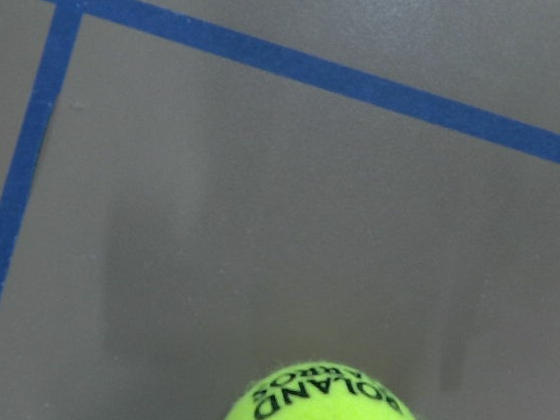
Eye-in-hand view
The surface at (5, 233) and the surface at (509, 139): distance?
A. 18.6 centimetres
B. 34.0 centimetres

A.

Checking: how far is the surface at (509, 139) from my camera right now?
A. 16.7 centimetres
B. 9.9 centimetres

A.

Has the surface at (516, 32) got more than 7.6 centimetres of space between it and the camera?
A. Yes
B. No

A.

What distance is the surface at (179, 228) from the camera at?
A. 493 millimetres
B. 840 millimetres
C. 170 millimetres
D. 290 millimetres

C.

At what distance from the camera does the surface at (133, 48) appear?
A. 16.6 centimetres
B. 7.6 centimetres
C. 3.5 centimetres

A.

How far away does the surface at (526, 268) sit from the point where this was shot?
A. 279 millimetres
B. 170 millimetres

B.

